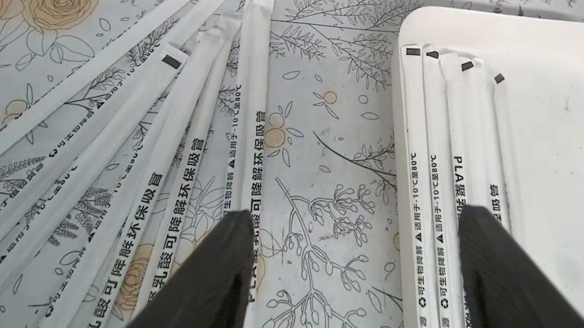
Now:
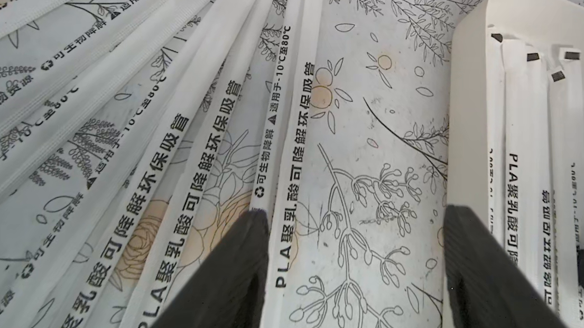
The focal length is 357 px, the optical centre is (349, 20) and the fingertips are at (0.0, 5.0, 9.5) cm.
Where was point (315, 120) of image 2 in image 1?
[271, 158]
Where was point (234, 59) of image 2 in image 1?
[197, 120]
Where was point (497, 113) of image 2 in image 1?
[438, 123]
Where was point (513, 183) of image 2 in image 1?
[460, 183]
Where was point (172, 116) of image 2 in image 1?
[149, 175]
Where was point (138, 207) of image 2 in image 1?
[128, 251]
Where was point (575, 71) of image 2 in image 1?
[513, 70]
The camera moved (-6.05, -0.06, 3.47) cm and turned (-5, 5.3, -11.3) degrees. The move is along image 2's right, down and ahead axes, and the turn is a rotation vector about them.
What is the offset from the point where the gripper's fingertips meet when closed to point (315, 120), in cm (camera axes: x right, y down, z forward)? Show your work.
In image 1: (271, 158)
Lens distortion: small
Corrected for the turn = (271, 158) rotated by (5, -5.3, 11.3) degrees = (216, 106)
Shift in x = 216 - 315 = -99 px
Pixels from centre = 216 - 349 = -133 px
Depth = (focal length * move right - pixels from centre * move ahead) / shift = (357 * (-6.05) - (-133) * 3.47) / (-99) = (-2159.85 - (-461.51)) / (-99) = -1698.34 / (-99) = 17.2 cm
Right of the camera ≈ -1.6 cm
Down from the camera ≈ 4.5 cm
From the fingertips = (right, down, depth) - fingertips = (-1.6, 4.5, 17.2) - (0.0, 5.0, 9.5) = (-1.6, -0.5, 7.7) cm
Would closing now pinch that exact spot? no
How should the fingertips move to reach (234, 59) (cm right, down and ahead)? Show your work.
In image 1: (197, 120)
Lens distortion: small
Corrected for the turn = (197, 120) rotated by (5, -5.3, 11.3) degrees = (145, 56)
Shift in x = 145 - 234 = -89 px
Pixels from centre = 145 - 349 = -204 px
Depth = (focal length * move right - pixels from centre * move ahead) / shift = (357 * (-6.05) - (-204) * 3.47) / (-89) = (-2159.85 - (-707.88)) / (-89) = -1451.97 / (-89) = 16.3 cm
Right of the camera = (x - centre x) * depth / focal length = (234 - 349) * 16.3 / 357 = -5.3 cm
Down from the camera = (y - centre y) * depth / focal length = (59 - 20) * 16.3 / 357 = 1.8 cm
From the fingertips = (right, down, depth) - fingertips = (-5.3, 1.8, 16.3) - (0.0, 5.0, 9.5) = (-5.3, -3.2, 6.8) cm
Would closing now pinch that exact spot? no
